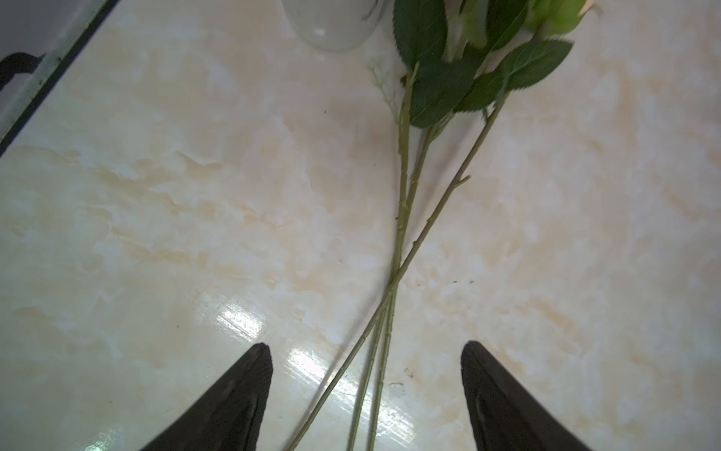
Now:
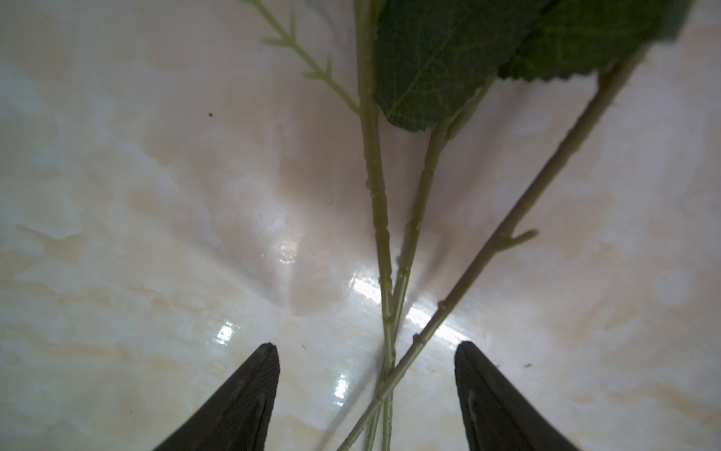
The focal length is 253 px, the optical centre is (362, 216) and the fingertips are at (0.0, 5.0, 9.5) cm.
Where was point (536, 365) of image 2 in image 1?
[476, 282]
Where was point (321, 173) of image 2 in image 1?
[372, 149]
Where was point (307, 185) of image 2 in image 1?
[365, 153]
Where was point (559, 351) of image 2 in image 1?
[487, 271]
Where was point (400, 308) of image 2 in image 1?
[404, 233]
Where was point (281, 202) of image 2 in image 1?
[349, 161]
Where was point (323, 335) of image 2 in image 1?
[355, 252]
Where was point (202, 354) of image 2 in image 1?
[266, 265]
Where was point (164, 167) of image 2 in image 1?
[290, 132]
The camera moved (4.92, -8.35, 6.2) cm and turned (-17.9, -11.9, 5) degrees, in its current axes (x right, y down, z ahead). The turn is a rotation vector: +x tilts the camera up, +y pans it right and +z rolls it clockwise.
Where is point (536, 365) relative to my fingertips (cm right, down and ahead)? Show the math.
Match in image 1: (476, 282)
Lens distortion: small
Without the rotation = (476, 282) rotated by (17.9, 11.9, -5) degrees = (545, 191)
Parallax in y = 191 - 365 = -174 px
Pixels from centre = 191 - 216 = -25 px
Depth = (focal length * move down - pixels from centre * move ahead) / parallax = (253 * (-8.35) - (-25) * 6.2) / (-174) = (-2112.55 - (-155)) / (-174) = -1957.55 / (-174) = 11.3 cm
Right of the camera ~ 7.8 cm
Down from the camera ~ 6.3 cm
From the fingertips = (right, down, depth) - fingertips = (7.8, 6.3, 11.3) - (0.0, 5.0, 9.5) = (7.8, 1.3, 1.8) cm
Would the fingertips close on that exact spot? no
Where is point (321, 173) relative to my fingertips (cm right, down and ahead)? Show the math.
Match in image 1: (372, 149)
Lens distortion: small
Without the rotation = (372, 149) rotated by (17.9, 11.9, -5) degrees = (421, 46)
Parallax in y = 46 - 173 = -127 px
Pixels from centre = 46 - 216 = -170 px
Depth = (focal length * move down - pixels from centre * move ahead) / parallax = (253 * (-8.35) - (-170) * 6.2) / (-127) = (-2112.55 - (-1054)) / (-127) = -1058.55 / (-127) = 8.3 cm
Right of the camera = (x - centre x) * depth / focal length = (321 - 362) * 8.3 / 253 = -1.3 cm
Down from the camera = (y - centre y) * depth / focal length = (173 - 216) * 8.3 / 253 = -1.4 cm
From the fingertips = (right, down, depth) - fingertips = (-1.3, -1.4, 8.3) - (0.0, 5.0, 9.5) = (-1.3, -6.4, -1.2) cm
Would the fingertips close on that exact spot? no
